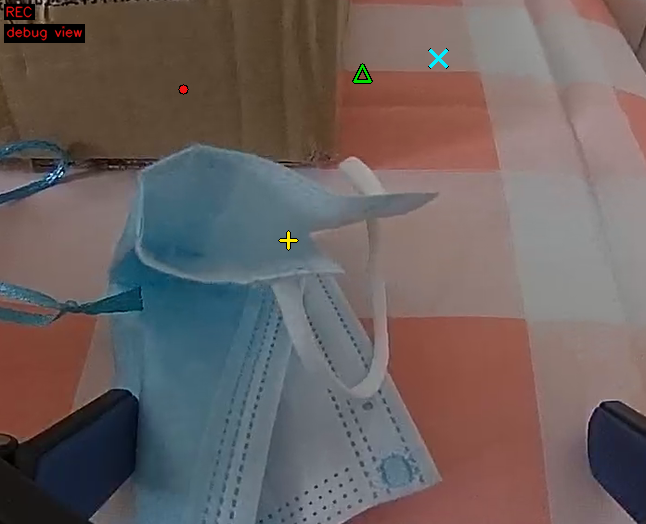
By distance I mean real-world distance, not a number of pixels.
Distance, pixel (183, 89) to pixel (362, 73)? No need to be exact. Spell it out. Eight centimetres
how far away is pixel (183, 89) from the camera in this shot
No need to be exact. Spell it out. Eighteen centimetres
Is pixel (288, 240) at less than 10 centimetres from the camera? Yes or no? No
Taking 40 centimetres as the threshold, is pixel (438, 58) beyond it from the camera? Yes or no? No
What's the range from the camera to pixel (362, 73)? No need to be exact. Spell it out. Twenty-four centimetres
